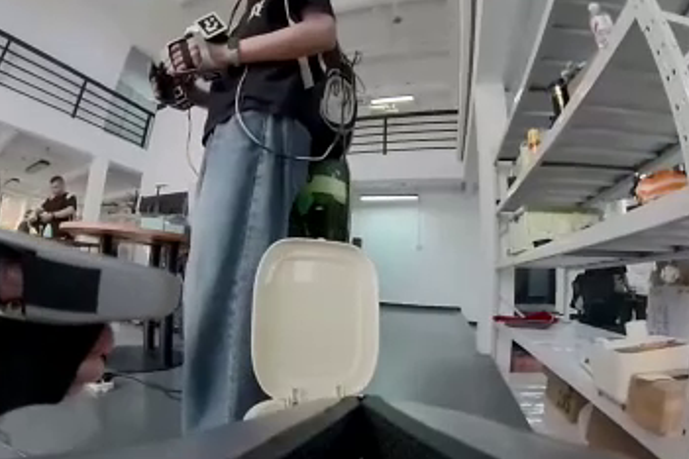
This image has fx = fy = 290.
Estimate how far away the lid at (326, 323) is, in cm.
42.5
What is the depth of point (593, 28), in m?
0.559
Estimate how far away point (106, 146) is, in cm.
415.2
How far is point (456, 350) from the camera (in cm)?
223.8
